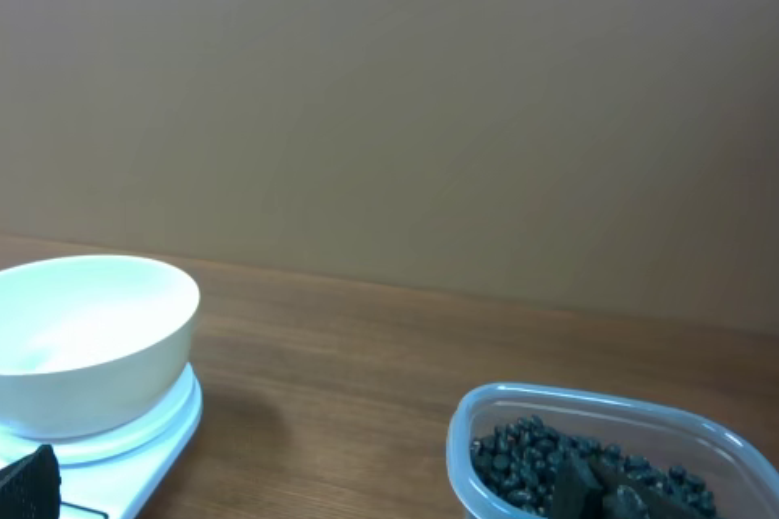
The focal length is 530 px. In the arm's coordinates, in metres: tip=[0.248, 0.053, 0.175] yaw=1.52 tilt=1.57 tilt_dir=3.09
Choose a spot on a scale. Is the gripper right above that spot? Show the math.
Scale: at (117, 461)
Where the gripper would land: below the image
Error right in the image ≈ -0.119 m
Error up in the image ≈ 0.177 m
Image right, in the arm's axes = (cos(yaw), sin(yaw)) = (cos(1.52), sin(1.52)) = (0.051, 0.999)
Image up, in the arm's axes = (-sin(yaw), cos(yaw)) = (-0.999, 0.051)
Move = error right · image right + error up · image up = -0.119 · (0.051, 0.999) + 0.177 · (-0.999, 0.051) = (-0.183, -0.110) m
New position = tip + move = (0.248, 0.053) + (-0.183, -0.110) = (0.065, -0.057) m
Length of the move = √((-0.183)² + (-0.110)²) = 0.214 m
Lined up (within 0.02 m)? 0.214 ≥ 0.02, so no
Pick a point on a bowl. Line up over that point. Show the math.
Bowl: at (55, 340)
Where the gripper would land: below the image
Error right in the image ≈ -0.199 m
Error up in the image ≈ 0.277 m
Image right, in the arm's axes = (cos(yaw), sin(yaw)) = (cos(1.52), sin(1.52)) = (0.051, 0.999)
Image up, in the arm's axes = (-sin(yaw), cos(yaw)) = (-0.999, 0.051)
Move = error right · image right + error up · image up = -0.199 · (0.051, 0.999) + 0.277 · (-0.999, 0.051) = (-0.287, -0.185) m
New position = tip + move = (0.248, 0.053) + (-0.287, -0.185) = (-0.039, -0.132) m
Length of the move = √((-0.287)² + (-0.185)²) = 0.341 m
Lined up before moving (within 0.02 m)? 0.341 ≥ 0.02, so no
